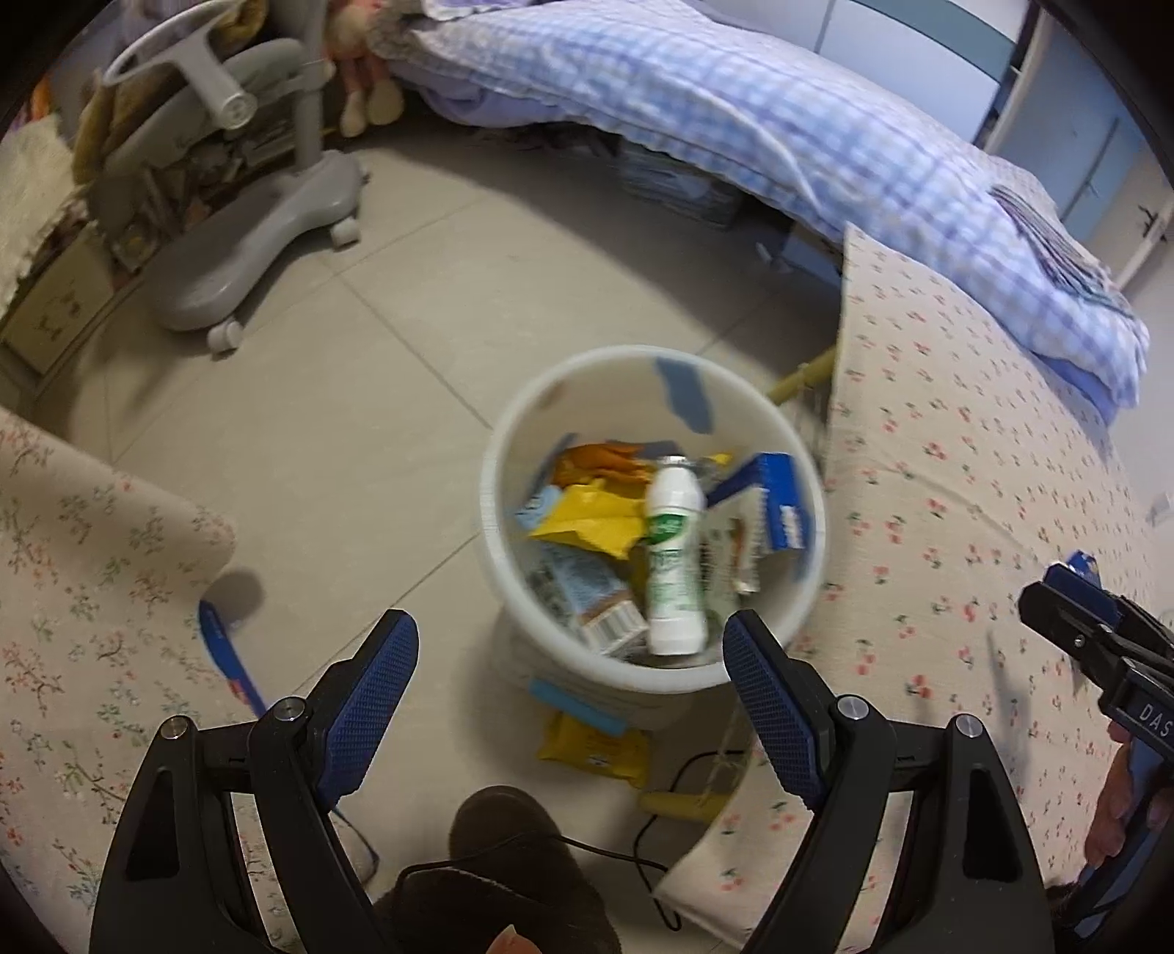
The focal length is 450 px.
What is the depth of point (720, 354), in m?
0.660
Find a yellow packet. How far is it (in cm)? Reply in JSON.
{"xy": [595, 749], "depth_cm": 40.6}
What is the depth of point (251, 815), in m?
0.237
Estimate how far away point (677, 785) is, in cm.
41.7
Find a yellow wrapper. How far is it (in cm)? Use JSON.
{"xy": [588, 522], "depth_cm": 25.4}
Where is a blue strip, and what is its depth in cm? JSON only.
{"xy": [228, 654], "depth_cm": 40.5}
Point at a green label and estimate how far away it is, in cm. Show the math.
Pixel: (673, 558)
Endpoints: (671, 512), (674, 614)
Apparent span = √((674 - 671)² + (614 - 512)²) = 102 px
Physical span ≈ 5.6 cm
Distance from the camera = focal length × physical span / apparent span = 450 × 5.6 / 102 = 24.7 cm
